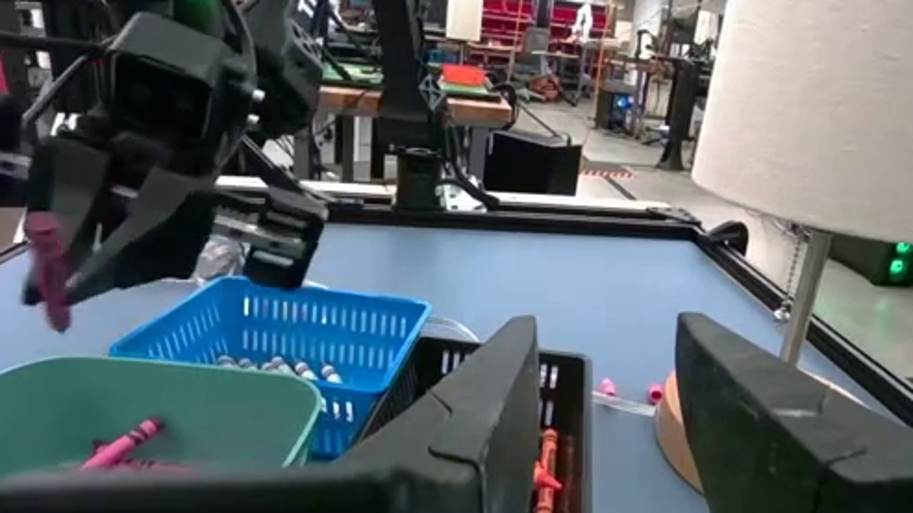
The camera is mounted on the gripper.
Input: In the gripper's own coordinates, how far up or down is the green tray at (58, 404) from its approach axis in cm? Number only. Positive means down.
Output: +12.6
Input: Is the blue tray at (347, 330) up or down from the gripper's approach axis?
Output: down
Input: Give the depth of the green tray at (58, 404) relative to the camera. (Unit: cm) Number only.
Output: 30.7
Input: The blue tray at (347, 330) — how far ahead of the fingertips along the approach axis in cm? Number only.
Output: 28.4
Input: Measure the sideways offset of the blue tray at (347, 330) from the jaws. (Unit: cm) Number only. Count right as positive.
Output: -15.2
